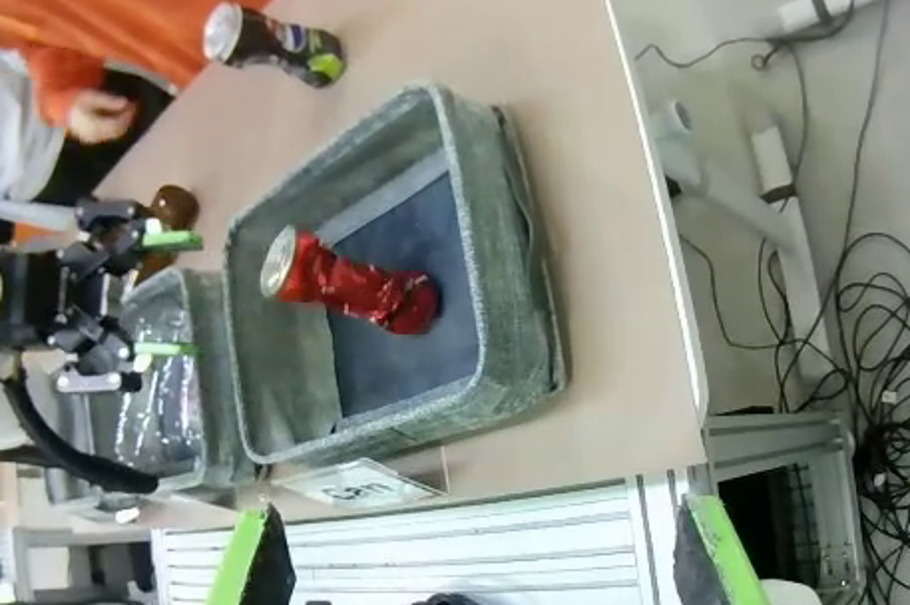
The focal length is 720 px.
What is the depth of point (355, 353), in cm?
61.7
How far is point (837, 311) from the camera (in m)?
1.24
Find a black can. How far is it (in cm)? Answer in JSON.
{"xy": [273, 42], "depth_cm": 61.2}
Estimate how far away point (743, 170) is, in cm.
138.5
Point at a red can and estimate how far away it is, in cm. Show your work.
Pixel: (347, 281)
Opposite edges: (264, 257), (439, 307)
Apparent span = √((439 − 264)² + (307 − 257)²) = 182 px
True span ≈ 13.8 cm
Depth = focal length × true span / apparent span = 720 × 13.8 / 182 = 54.6 cm
